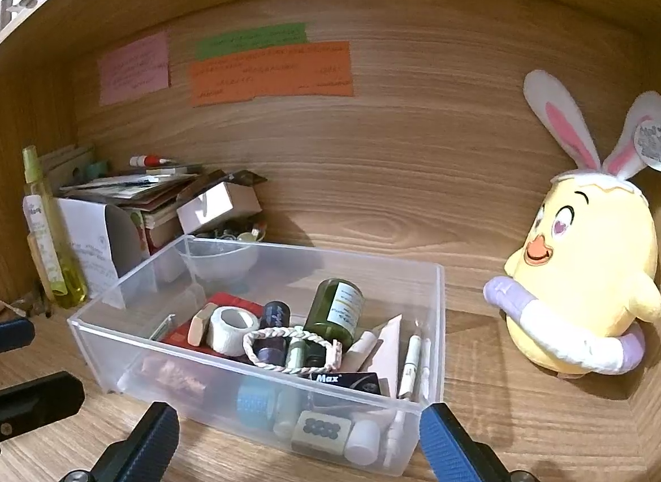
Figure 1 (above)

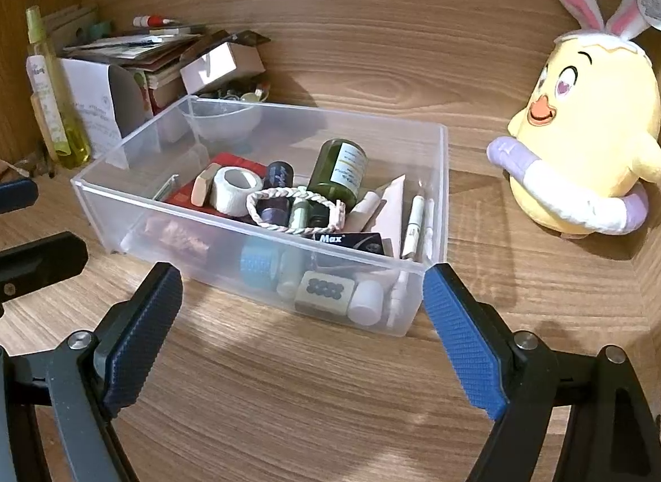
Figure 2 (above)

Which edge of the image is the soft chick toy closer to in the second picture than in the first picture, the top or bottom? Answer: top
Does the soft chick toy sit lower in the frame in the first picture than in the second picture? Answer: yes
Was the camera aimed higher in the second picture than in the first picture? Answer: no
